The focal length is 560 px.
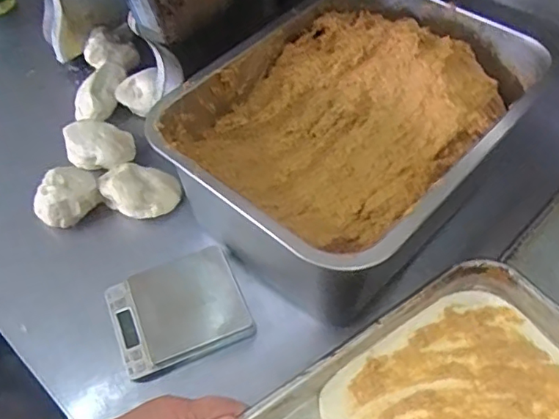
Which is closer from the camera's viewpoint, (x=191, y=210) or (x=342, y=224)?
(x=342, y=224)

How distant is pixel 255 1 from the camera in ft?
2.157

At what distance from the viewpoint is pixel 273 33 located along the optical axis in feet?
1.922

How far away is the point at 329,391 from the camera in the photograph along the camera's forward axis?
0.445m

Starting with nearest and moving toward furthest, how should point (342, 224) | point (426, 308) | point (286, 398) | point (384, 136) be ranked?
1. point (286, 398)
2. point (426, 308)
3. point (342, 224)
4. point (384, 136)

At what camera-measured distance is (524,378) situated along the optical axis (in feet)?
1.462

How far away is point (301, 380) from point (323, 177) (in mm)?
227

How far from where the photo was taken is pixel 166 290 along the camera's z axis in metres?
0.555

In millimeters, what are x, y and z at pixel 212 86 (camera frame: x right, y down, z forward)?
(-67, -123, 559)

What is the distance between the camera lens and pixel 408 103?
586 mm

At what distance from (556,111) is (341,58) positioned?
0.978 ft

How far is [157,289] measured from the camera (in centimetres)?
55.6

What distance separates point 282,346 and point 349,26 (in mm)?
357

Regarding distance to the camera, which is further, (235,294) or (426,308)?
(235,294)

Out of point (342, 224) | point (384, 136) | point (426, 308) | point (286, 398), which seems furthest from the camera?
point (384, 136)

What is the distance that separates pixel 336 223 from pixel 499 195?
0.260 meters

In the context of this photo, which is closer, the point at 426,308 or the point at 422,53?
the point at 426,308

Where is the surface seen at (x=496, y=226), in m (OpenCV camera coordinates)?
(0.261, 0.021, 0.689)

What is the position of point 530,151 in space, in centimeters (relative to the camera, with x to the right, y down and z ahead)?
(30.1, -6.9, 68.8)

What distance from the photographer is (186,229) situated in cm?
64.8

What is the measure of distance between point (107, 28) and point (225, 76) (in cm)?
31.4

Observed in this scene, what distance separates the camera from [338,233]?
0.528 m

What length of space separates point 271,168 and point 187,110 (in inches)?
4.28
